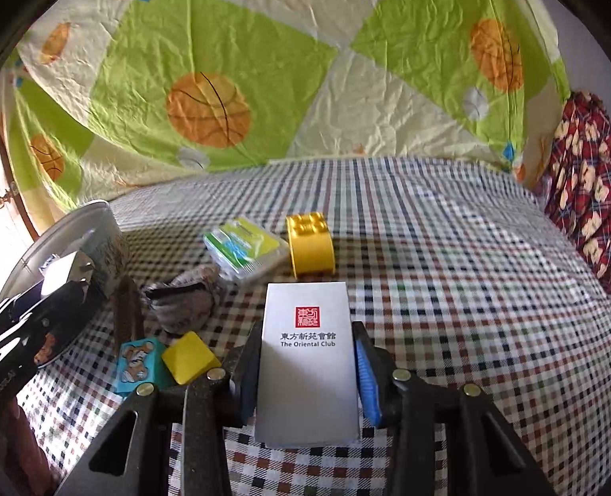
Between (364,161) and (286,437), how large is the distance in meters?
0.418

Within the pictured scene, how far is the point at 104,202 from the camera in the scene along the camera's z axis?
258 millimetres

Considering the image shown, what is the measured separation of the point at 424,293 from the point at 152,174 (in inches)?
21.68

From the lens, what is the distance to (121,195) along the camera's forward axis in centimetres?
46.4

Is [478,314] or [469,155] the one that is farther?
[469,155]

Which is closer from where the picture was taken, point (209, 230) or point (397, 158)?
point (209, 230)

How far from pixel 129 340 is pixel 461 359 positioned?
0.796 ft

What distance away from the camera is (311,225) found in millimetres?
197

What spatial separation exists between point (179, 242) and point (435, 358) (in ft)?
0.940

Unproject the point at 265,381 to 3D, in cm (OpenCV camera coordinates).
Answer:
(-1.6, 5.3, 8.6)

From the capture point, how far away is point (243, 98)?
1.141 feet

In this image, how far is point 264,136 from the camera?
400 mm

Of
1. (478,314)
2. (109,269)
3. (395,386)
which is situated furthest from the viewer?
(109,269)

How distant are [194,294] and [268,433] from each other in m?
0.117

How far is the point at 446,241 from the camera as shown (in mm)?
227

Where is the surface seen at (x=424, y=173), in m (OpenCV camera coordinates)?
(0.194, -0.124, 0.353)

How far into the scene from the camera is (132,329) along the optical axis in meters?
0.151

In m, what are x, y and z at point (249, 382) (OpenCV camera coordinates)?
(-0.020, 0.048, 0.076)

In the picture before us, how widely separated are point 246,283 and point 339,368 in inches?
4.73

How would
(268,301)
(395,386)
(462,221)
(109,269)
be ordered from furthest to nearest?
(462,221), (109,269), (268,301), (395,386)

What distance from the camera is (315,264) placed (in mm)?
183

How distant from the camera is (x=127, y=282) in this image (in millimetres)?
196

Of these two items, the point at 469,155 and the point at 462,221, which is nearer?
the point at 462,221
